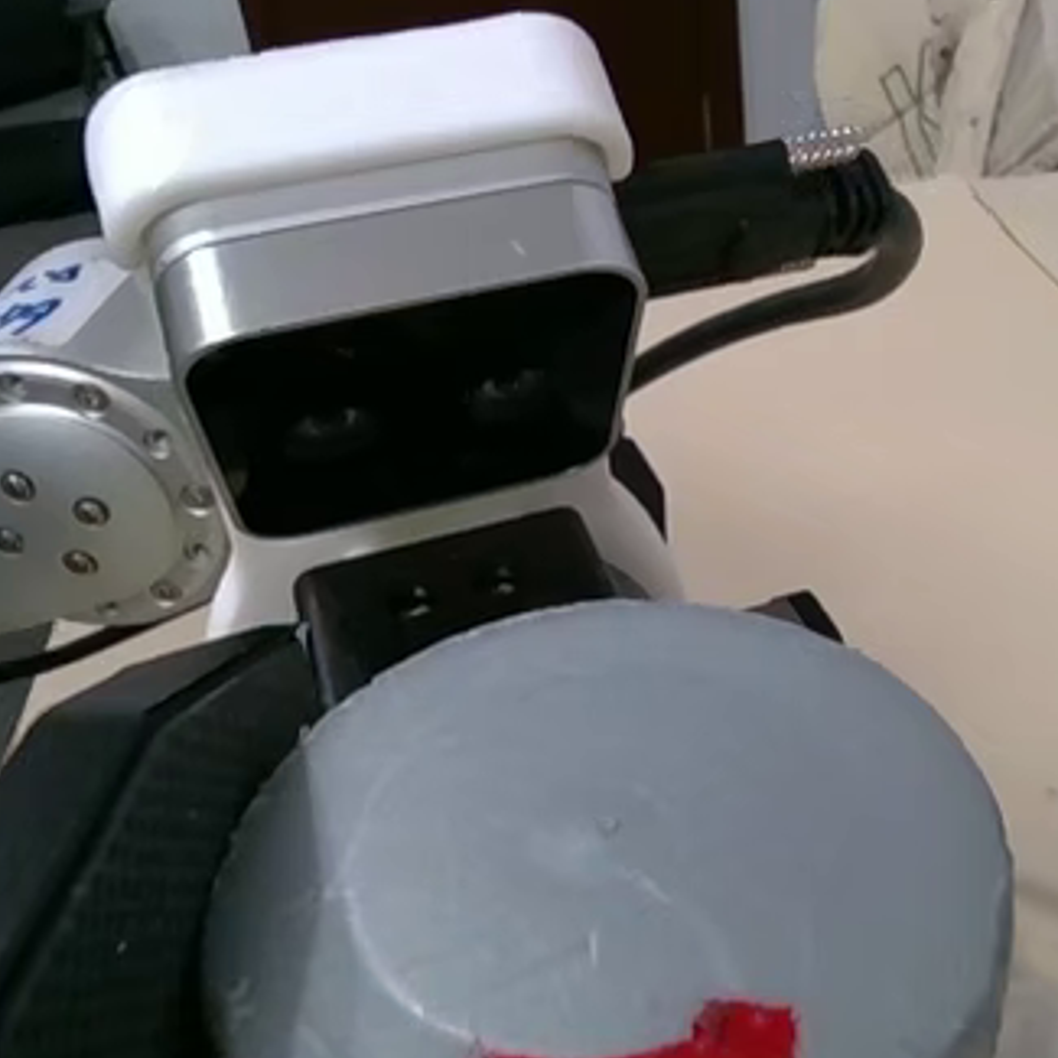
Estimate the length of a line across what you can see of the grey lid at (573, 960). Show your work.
Real size ≈ 4.4 cm
Edges: (206, 960), (1007, 960)
Size in pixels = 1007 − 206 = 801 px
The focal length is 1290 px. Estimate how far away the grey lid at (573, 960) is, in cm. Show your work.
Depth = focal length × real size / size in pixels = 1290 × 4.4 / 801 = 7.1 cm
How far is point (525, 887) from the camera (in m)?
0.072
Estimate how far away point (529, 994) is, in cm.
6.7
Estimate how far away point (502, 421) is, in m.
0.129
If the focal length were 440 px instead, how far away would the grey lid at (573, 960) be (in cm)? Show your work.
Depth = focal length × real size / size in pixels = 440 × 4.4 / 801 = 2.4 cm
